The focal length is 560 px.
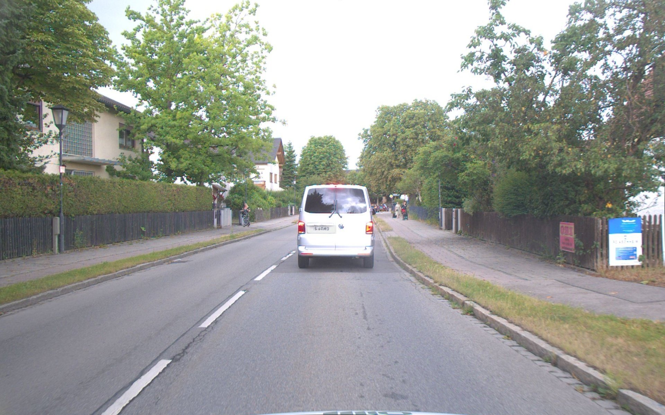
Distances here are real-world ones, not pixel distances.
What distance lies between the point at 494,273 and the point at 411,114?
51.9m

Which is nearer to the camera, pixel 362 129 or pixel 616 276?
pixel 616 276

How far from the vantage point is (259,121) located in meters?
31.2

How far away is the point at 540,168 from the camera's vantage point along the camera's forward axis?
12844mm

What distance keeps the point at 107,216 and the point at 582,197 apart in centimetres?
1536

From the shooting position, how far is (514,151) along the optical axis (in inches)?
471

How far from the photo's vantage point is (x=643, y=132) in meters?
10.9

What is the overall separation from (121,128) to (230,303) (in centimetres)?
2552

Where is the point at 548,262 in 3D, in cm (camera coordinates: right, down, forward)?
(476, 126, 1263)

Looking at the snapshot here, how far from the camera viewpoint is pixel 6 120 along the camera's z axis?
16.4 meters

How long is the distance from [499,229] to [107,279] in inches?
472

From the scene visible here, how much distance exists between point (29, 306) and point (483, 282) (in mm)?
7632

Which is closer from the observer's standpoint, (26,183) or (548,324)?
(548,324)

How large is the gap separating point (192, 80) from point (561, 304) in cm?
2661

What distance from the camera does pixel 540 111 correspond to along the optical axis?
12922 millimetres

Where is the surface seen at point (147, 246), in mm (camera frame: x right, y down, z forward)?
(-6850, 1439, 20072)

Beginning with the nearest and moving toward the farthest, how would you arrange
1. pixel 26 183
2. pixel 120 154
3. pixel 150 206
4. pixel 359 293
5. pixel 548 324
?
pixel 548 324
pixel 359 293
pixel 26 183
pixel 150 206
pixel 120 154

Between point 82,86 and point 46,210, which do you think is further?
point 82,86

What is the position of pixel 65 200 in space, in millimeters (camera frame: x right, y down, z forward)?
(-8142, -115, 16714)

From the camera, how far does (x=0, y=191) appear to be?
13943 mm

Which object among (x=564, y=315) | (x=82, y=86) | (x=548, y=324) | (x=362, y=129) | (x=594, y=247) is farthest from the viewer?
(x=362, y=129)

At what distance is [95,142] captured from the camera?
28.4 m

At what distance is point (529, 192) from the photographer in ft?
50.2
